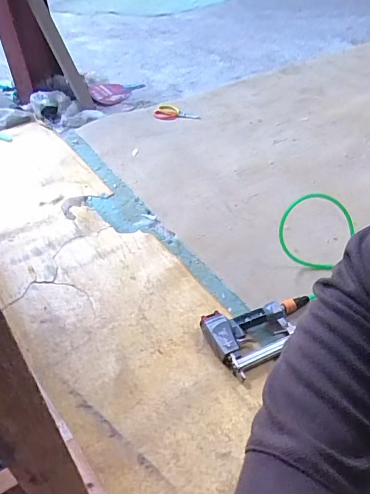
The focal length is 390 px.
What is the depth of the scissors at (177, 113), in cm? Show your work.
Opposite edges: (154, 116), (200, 116)
Real size parallel to the image plane ≈ 18.8 cm
Apparent size = 200 - 154 = 46 px
Depth = focal length * real size / apparent size = 390 * 18.8 / 46 = 159.4 cm
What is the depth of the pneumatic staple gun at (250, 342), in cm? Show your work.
Opposite edges: (201, 318), (313, 298)
Real size parallel to the image plane ≈ 23.9 cm
Apparent size = sqrt((313 - 201)^2 + (318 - 298)^2) = 114 px
Depth = focal length * real size / apparent size = 390 * 23.9 / 114 = 81.8 cm
